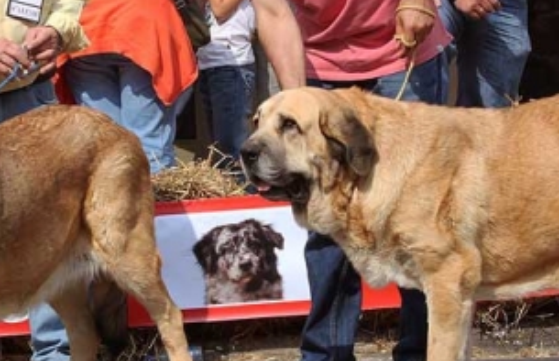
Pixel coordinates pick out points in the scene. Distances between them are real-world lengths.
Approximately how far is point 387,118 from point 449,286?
25.1 inches

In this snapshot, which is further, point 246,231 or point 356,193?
point 246,231

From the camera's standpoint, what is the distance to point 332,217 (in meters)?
14.1

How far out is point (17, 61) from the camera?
16.0 m

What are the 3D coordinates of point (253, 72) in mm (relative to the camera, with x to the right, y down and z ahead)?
(-131, -552, 20885)

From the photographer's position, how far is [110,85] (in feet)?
60.2

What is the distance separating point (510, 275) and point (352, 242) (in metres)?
0.66

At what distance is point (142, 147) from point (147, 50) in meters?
1.22

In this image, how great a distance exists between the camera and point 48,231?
51.7 ft

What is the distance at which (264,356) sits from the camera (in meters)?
18.3

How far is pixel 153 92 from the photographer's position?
1823 centimetres

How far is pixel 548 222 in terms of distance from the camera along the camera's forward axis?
14389mm

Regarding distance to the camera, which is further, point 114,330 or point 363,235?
point 114,330

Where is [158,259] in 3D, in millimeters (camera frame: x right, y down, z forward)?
(-486, 316, 16425)

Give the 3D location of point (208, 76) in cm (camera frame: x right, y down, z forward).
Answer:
(-36, -52, 2051)

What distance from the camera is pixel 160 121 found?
1839cm

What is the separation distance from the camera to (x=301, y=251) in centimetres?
1794

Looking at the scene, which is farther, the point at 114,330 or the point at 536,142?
the point at 114,330

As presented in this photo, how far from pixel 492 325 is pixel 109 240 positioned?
2.70 m

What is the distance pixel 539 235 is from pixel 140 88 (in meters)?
4.14

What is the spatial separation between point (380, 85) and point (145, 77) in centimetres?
305
